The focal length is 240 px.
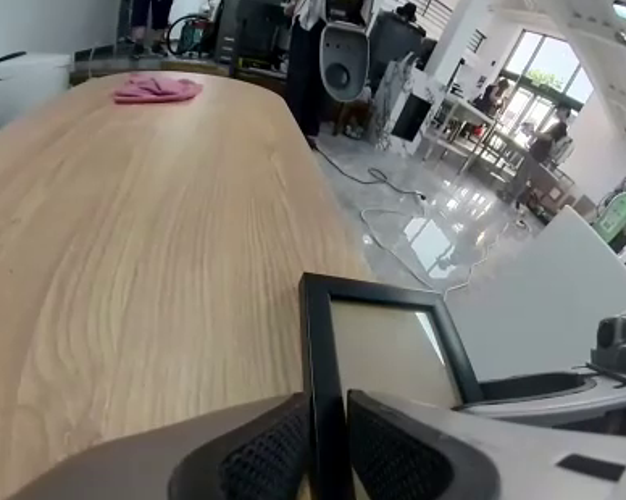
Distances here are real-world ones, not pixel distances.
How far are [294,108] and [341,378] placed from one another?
1721 millimetres

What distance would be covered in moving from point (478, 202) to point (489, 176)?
1426mm

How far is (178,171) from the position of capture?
0.207 meters

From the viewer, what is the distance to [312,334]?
0.119 m

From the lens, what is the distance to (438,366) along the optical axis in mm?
121

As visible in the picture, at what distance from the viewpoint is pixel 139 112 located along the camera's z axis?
11.64 inches

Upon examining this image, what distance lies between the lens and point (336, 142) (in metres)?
1.872

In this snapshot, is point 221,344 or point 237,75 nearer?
point 221,344

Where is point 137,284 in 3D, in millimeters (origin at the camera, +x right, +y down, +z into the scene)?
(-97, 17, 119)

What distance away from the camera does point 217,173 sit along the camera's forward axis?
0.222 metres

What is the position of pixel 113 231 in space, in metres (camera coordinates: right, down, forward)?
(-0.133, -0.015, 0.139)

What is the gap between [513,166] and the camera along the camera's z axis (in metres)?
2.854

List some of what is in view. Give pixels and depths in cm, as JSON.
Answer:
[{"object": "black moulding", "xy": [325, 416], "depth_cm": 9.4}, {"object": "pink cloth", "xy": [154, 91], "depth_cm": 34.4}]

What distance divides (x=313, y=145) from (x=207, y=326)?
166.4cm

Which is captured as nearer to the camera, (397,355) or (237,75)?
(397,355)

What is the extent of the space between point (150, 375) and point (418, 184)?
2013mm

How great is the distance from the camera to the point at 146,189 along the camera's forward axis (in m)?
0.178

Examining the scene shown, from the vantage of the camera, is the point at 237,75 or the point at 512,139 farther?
the point at 512,139
